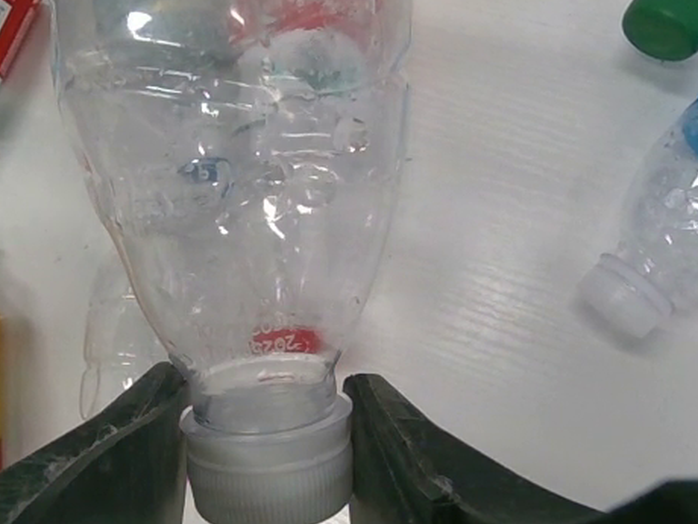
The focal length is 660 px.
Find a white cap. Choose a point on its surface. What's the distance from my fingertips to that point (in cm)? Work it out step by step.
Where the fingertips would meet: at (268, 383), depth ≈ 14.9 cm
White cap: at (616, 289), depth ≈ 24.2 cm
Forward = object depth - fingertip depth = 24.2 - 14.9 = 9.3 cm
Right of the fingertips ≈ 12.8 cm
Down from the fingertips ≈ -2.3 cm
Distance = √(forward² + right² + down²) = √(9.3² + 12.8² + (-2.3)²) = 16.0 cm
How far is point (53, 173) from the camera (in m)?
0.368
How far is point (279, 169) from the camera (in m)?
0.124
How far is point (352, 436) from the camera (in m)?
0.124
